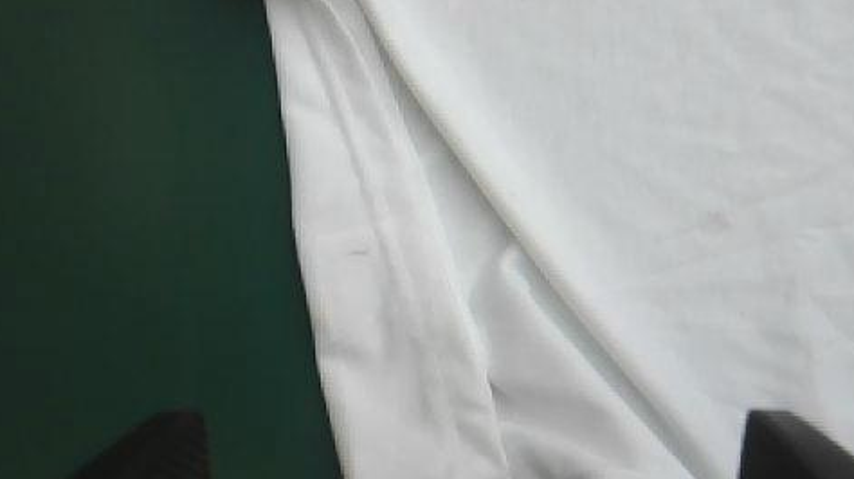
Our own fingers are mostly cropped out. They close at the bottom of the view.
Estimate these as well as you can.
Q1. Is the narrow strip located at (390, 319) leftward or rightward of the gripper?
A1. left

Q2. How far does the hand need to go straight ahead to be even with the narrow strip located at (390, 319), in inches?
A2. 9

